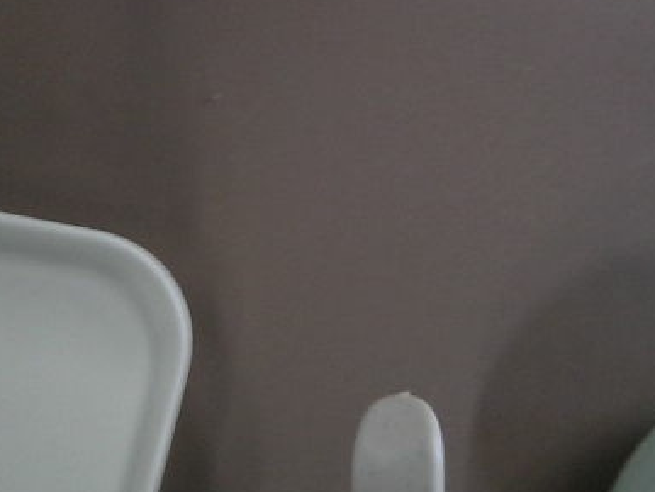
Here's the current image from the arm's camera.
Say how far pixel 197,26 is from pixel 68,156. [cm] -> 5.4 centimeters
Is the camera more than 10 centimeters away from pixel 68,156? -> yes
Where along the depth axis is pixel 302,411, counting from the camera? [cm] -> 24.8 centimeters
